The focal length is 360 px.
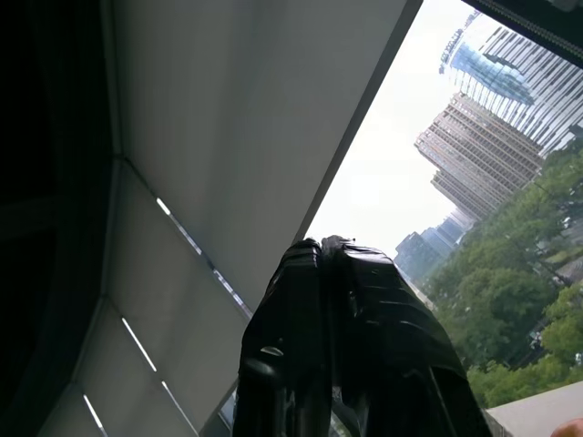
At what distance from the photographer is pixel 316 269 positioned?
0.075 metres

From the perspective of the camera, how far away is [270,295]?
0.228 ft

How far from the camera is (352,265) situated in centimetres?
7.3

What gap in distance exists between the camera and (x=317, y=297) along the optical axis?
66 millimetres

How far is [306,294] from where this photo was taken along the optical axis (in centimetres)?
6.7

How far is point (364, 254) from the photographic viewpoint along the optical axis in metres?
0.077

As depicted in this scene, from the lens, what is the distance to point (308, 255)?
0.081 meters

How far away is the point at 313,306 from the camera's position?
64mm

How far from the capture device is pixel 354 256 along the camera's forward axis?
76 mm
